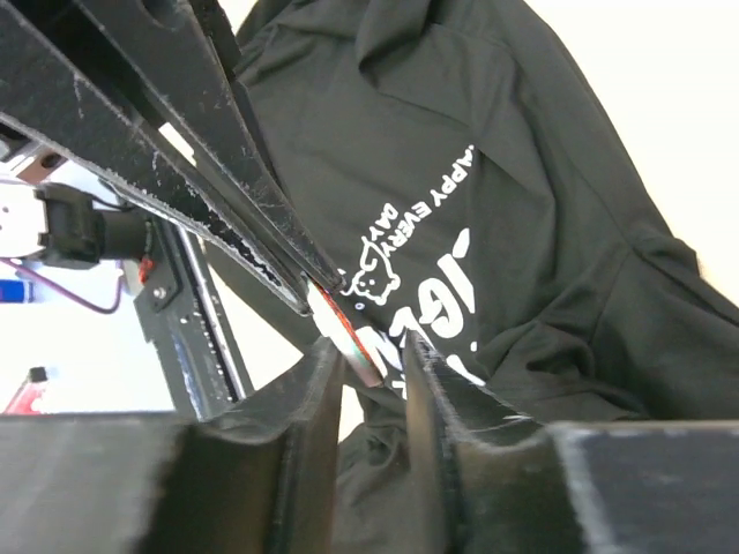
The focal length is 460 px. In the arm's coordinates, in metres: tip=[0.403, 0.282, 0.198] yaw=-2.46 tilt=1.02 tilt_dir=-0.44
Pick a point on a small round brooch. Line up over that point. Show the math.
Small round brooch: at (346, 335)
Spot straight below the gripper: (536, 311)
Error right in the image ≈ 0.004 m
Error up in the image ≈ 0.003 m
Image right, in the arm's axes = (cos(yaw), sin(yaw)) = (cos(-2.46), sin(-2.46)) = (-0.777, -0.630)
Image up, in the arm's axes = (-sin(yaw), cos(yaw)) = (0.630, -0.777)
Move = error right × image right + error up × image up = 0.004 × (-0.777, -0.630) + 0.003 × (0.630, -0.777) = (-0.001, -0.005) m
Goal = tip + move = (0.403, 0.282) + (-0.001, -0.005) = (0.402, 0.277) m
Distance to move = √((-0.001)² + (-0.005)²) = 0.005 m
Lined up to begin with (within 0.02 m)? 0.005 < 0.02, so yes
